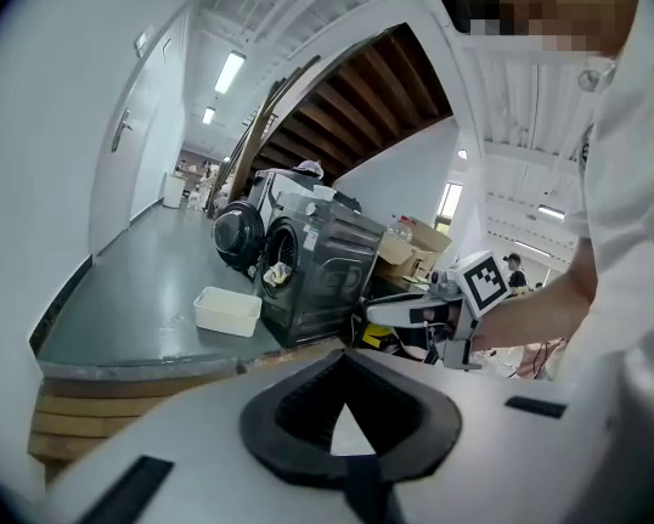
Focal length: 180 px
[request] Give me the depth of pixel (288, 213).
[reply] 104.6 centimetres.
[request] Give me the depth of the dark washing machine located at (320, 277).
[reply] 95.6 centimetres.
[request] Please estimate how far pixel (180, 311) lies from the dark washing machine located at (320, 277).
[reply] 88.5 centimetres.
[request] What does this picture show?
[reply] It shows an indoor space with front-load washing machines by a wooden staircase, seen past a gripper, while a person on the right holds a device with a marker cube.
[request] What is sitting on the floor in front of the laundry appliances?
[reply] A white rectangular tub is on the floor in front of them.
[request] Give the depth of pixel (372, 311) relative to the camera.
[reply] 23.5 centimetres.
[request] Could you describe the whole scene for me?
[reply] This is a wide, fisheye view of a bright indoor space with white walls, a grey floor and a wooden staircase seen from below. Front-load washing machines stand near the stairs, with a white tub on the floor and cardboard boxes close by. On the right, a person in white holds a device with a black-and-white marker cube, and a gripper's dark fingertips fill the bottom of the view.
